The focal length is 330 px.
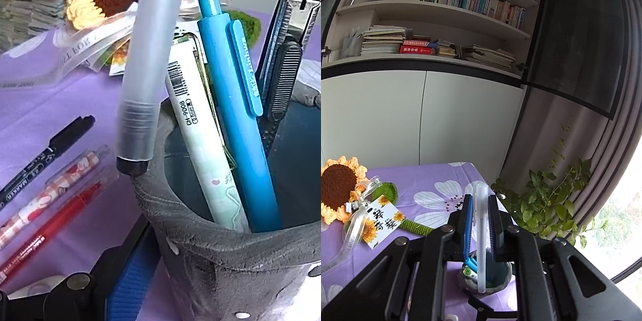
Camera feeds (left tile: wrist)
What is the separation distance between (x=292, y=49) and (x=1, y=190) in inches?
7.99

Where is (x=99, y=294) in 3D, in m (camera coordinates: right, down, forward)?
(-0.018, 0.035, 0.081)

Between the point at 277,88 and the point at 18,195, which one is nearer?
the point at 277,88

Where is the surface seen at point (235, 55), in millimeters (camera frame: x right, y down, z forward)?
(21, -30, 87)

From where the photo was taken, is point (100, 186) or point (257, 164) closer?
point (257, 164)

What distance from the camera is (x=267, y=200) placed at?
9.9 centimetres

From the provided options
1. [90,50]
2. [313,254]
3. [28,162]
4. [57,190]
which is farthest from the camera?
[90,50]

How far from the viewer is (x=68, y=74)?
1.087 feet

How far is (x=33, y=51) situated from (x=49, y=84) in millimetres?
115

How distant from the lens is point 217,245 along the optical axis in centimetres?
6.4

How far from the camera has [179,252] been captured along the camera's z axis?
3.00 inches

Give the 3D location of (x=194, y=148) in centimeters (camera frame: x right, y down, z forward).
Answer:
(0.9, -0.3, 9.1)

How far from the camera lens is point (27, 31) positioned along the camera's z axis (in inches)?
50.64

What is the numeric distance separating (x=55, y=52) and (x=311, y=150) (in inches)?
14.46

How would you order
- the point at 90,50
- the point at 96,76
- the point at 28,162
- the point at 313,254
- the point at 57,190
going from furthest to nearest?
the point at 96,76 > the point at 90,50 > the point at 28,162 > the point at 57,190 > the point at 313,254

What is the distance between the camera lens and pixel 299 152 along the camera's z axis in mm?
105

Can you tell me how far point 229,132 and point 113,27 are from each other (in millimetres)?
232

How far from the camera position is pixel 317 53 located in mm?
327

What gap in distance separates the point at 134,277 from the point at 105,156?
14.5cm

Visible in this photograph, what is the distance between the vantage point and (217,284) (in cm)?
7.6

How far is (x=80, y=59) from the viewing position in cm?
29.0

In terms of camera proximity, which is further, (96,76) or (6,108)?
(96,76)

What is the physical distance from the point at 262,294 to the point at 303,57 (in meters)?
0.317
